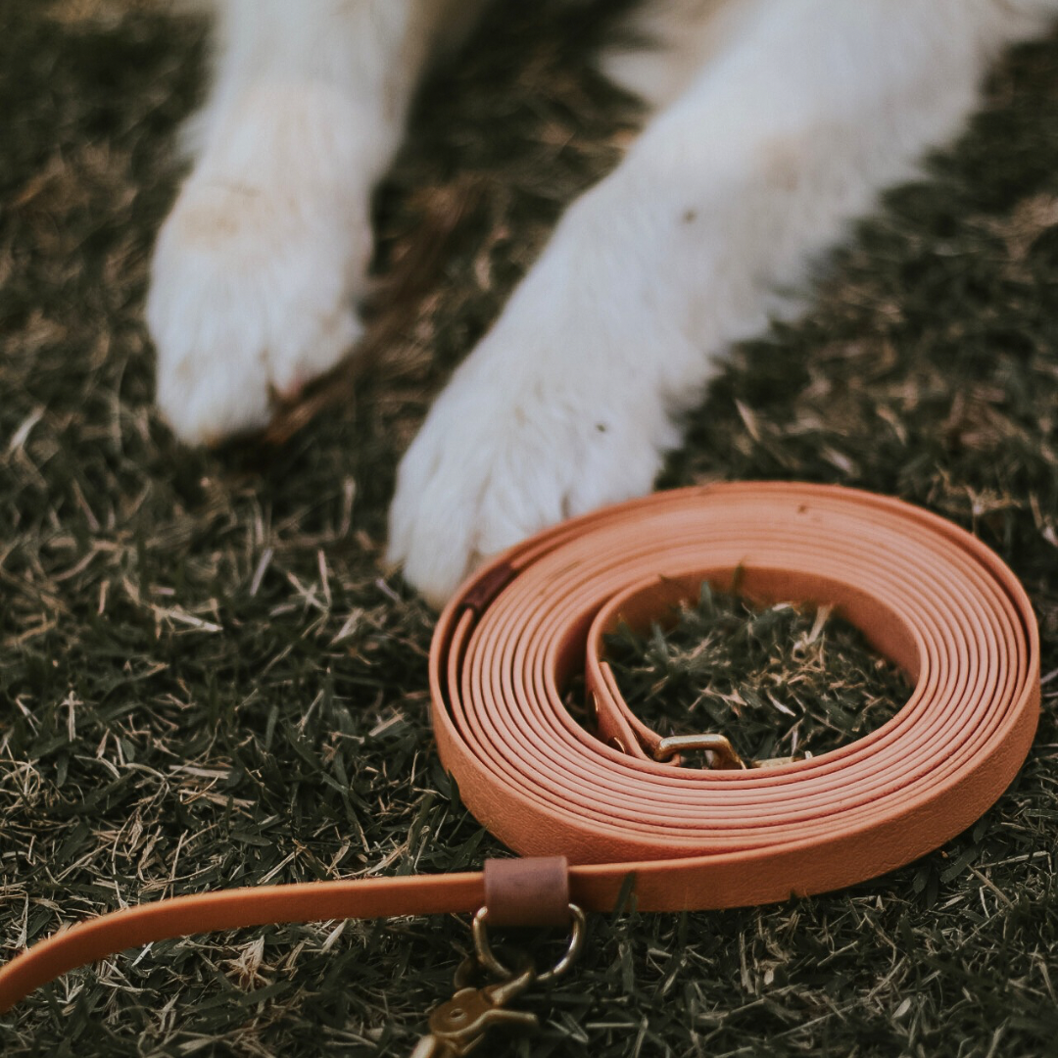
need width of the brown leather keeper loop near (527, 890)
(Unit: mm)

roughly 22 mm

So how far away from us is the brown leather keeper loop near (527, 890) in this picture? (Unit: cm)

roughly 44.6 cm

